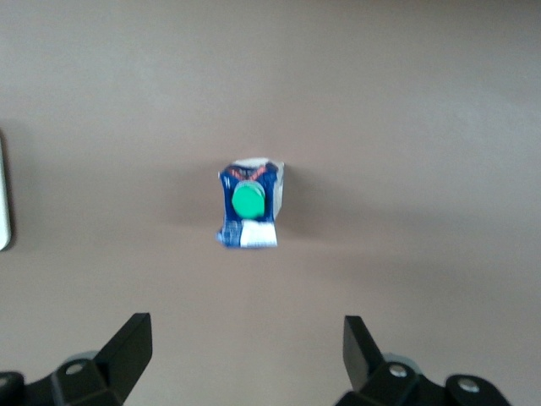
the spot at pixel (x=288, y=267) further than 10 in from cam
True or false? true
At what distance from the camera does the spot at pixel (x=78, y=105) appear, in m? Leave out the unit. 0.498
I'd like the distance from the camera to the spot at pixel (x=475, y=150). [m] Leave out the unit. 0.485
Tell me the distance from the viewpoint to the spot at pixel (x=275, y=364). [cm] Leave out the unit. 57.5
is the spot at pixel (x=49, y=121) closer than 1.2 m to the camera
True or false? true
